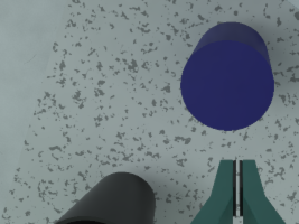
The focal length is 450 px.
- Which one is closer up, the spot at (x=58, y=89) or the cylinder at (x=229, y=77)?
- The cylinder at (x=229, y=77), I think.
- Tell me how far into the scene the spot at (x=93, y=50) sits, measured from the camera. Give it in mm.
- Its depth is about 352 mm.
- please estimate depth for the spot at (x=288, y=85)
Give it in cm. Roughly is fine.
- The depth is 33 cm.
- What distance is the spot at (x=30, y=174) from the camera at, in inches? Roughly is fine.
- Roughly 16 in.
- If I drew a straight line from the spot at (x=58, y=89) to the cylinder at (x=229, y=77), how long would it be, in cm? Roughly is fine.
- I'd say 16 cm.
